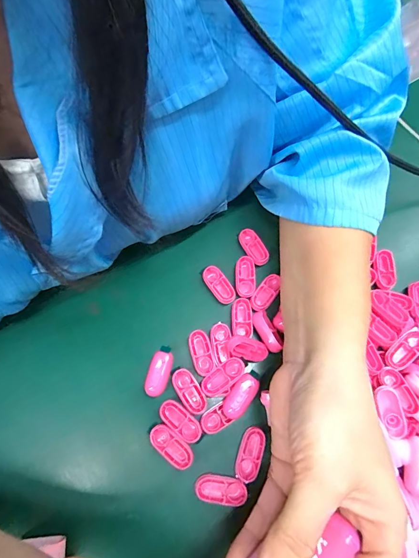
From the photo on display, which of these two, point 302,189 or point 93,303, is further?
point 93,303

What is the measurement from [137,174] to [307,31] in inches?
5.16

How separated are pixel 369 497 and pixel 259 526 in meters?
0.060

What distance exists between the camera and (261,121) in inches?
8.29

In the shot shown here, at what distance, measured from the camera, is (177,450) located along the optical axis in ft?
0.740

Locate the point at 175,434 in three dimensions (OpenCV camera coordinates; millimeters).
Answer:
(-24, 109, 229)

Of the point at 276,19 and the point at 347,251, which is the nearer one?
the point at 276,19

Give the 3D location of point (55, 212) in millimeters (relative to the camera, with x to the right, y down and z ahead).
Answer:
(-84, -36, 178)

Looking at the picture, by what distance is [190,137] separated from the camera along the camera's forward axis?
0.206 metres

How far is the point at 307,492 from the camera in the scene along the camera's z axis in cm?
14.5

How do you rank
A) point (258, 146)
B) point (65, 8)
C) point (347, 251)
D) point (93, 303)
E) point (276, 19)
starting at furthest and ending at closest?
point (93, 303) > point (258, 146) > point (347, 251) > point (276, 19) > point (65, 8)

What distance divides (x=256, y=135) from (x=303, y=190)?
0.049 metres

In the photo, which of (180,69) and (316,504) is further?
(180,69)

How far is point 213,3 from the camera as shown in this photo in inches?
6.32

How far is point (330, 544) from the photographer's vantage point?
0.156 metres

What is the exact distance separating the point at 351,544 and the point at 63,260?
0.215 metres

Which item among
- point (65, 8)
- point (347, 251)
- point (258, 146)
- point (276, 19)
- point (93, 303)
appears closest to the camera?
point (65, 8)

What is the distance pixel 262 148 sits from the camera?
23.5cm

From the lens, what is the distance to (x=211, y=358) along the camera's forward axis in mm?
249

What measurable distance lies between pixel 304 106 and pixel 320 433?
19.7 cm

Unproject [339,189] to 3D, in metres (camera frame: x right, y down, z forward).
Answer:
(0.086, -0.059, 0.218)

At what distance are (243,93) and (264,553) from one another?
236 millimetres

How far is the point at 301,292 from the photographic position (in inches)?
8.38
